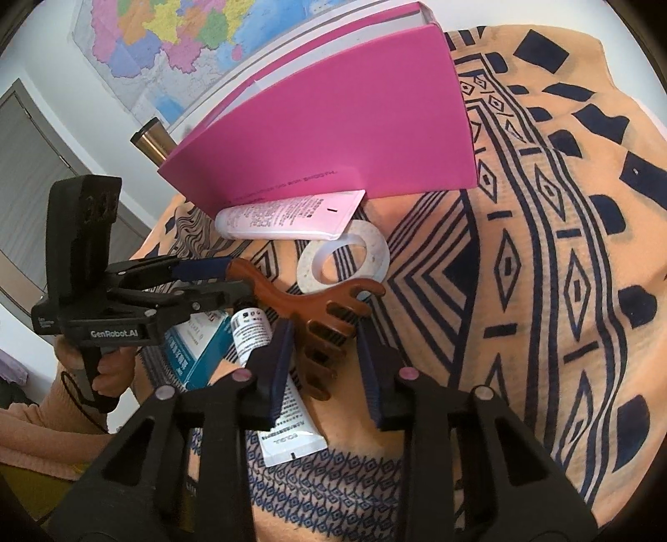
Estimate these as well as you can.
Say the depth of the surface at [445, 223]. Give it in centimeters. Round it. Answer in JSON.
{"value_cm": 14}

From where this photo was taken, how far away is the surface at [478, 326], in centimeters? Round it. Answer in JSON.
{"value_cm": 10}

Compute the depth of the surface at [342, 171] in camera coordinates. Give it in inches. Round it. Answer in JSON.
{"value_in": 7}

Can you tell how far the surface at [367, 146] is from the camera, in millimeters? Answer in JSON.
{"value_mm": 144}

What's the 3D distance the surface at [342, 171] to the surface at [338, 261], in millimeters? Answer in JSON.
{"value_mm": 63}

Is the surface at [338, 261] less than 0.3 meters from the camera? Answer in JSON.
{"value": true}

